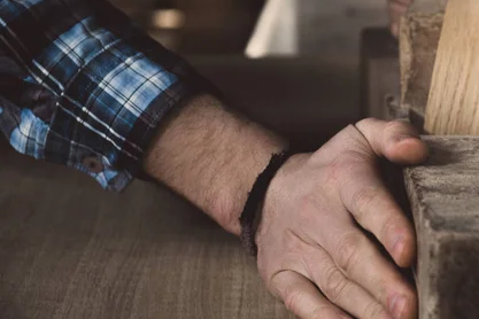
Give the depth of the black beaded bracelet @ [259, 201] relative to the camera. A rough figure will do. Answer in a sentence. The black beaded bracelet @ [259, 201] lies at roughly 76 cm from the camera.
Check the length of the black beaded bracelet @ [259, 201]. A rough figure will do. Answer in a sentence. Taking its longest dimension, the black beaded bracelet @ [259, 201] measures about 6 cm.
